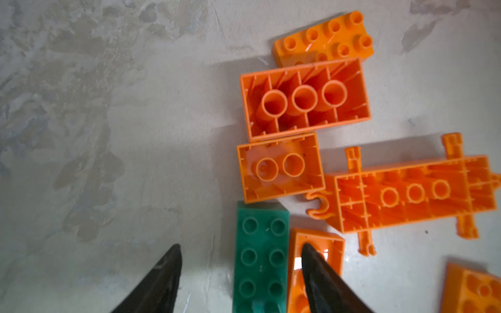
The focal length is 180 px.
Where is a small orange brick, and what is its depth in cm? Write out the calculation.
Pixel: (280, 167)
Edges: (241, 174), (320, 160)
Size in the image = sqrt((320 - 241)^2 + (174 - 160)^2) = 80 px
Real size: about 4.8 cm
Distance = focal length * real size / size in the image = 180 * 4.8 / 80 = 10.8 cm
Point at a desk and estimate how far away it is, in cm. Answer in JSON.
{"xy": [108, 136], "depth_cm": 12.3}
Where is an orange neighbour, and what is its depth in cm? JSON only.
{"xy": [334, 252], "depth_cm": 11.2}
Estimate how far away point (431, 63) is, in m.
0.131
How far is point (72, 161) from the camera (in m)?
0.121
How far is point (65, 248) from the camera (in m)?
0.118
